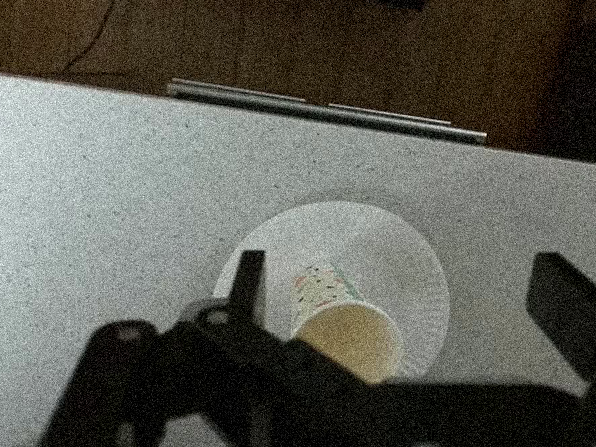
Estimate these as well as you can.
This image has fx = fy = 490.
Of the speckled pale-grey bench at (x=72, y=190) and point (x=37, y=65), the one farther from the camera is point (x=37, y=65).
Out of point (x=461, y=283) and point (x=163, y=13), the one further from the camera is point (x=163, y=13).
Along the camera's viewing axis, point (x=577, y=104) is 1.23 m out.
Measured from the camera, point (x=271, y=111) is 0.47 m away.
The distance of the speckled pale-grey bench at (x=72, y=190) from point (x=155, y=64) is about 0.97 m.
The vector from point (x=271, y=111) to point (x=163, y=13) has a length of 0.94 m.
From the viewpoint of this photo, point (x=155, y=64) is 1.28 m away.
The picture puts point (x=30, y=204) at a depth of 0.41 m.
